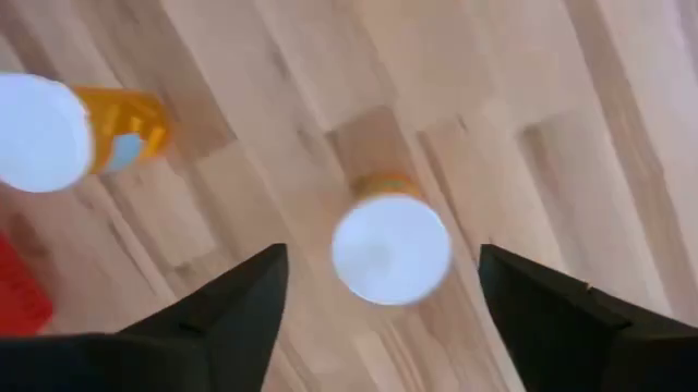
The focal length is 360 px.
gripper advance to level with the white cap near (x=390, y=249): 23 mm
